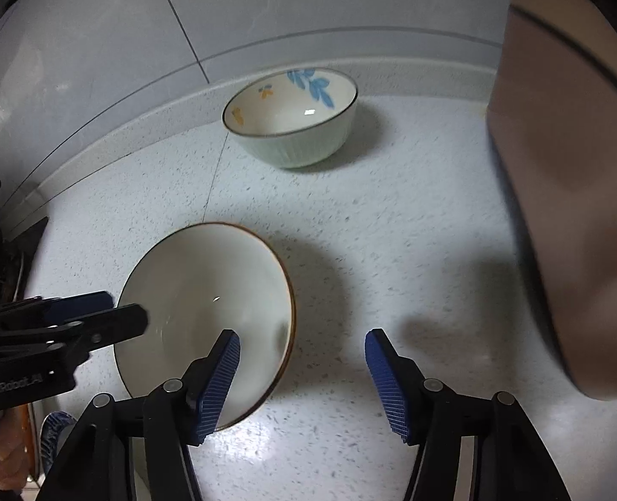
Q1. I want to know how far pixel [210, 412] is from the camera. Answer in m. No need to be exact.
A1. Along the camera's viewing axis, pixel [210, 412] is 0.07 meters out.

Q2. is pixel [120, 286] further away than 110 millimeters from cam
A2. yes

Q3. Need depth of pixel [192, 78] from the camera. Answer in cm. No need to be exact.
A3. The distance from the camera to pixel [192, 78] is 24 centimeters.

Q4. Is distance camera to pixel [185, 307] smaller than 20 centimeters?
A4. yes

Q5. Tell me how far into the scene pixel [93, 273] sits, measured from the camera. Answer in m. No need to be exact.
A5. Pixel [93, 273] has a depth from the camera of 0.20 meters.

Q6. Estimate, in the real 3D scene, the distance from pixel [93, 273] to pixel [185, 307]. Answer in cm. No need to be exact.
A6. In the real scene, pixel [93, 273] and pixel [185, 307] are separated by 15 centimeters, point to point.

